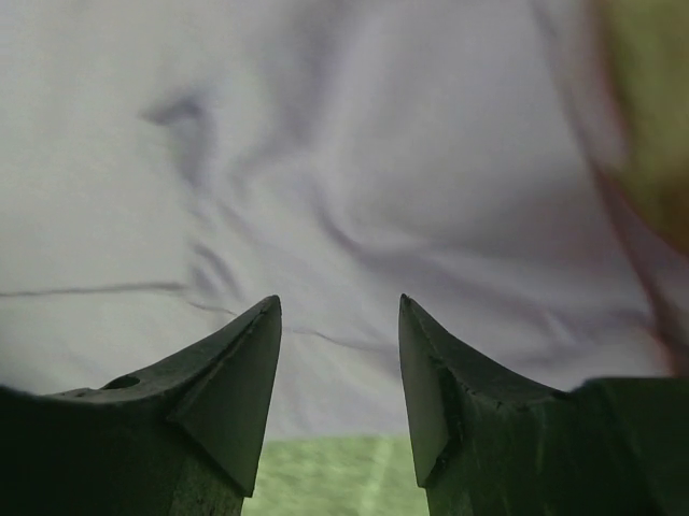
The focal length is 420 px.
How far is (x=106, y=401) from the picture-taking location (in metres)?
0.060

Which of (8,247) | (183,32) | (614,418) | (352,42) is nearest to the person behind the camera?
(614,418)

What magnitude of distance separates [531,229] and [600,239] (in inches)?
1.03

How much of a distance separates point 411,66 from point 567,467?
0.546 ft

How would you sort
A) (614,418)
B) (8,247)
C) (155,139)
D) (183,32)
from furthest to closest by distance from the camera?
(8,247)
(155,139)
(183,32)
(614,418)

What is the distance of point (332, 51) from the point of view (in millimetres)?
184

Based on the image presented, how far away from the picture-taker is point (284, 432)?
0.257 m

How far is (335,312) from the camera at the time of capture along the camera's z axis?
0.221 meters

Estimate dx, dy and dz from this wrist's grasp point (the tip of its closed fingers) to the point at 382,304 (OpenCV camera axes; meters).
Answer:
(0.020, 0.006, 0.061)

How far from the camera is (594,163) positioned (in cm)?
16.2

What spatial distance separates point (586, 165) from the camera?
16.3 cm

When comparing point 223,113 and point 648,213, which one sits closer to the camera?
point 648,213

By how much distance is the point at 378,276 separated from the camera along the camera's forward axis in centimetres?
20.7

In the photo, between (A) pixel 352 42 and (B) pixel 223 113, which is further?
(B) pixel 223 113

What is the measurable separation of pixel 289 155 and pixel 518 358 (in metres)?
0.144

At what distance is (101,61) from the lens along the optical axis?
0.230 metres

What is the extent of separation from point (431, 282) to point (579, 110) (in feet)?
0.303

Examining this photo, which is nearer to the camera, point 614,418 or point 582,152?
point 614,418

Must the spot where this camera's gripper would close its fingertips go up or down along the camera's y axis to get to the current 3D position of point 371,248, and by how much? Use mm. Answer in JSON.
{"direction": "up", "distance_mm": 22}

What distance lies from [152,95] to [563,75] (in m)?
0.198

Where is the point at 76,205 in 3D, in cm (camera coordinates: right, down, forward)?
(-17.6, -3.2, 26.7)

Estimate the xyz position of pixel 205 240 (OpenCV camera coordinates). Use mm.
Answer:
(-83, -9, 238)

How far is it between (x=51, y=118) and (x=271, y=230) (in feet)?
0.528

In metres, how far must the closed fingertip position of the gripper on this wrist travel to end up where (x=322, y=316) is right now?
0.077

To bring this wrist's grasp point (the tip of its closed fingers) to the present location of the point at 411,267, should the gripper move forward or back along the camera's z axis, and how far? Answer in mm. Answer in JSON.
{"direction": "forward", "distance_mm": 50}

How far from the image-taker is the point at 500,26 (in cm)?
15.9

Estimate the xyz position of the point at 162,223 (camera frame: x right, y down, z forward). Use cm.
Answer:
(-11.1, -1.9, 24.5)
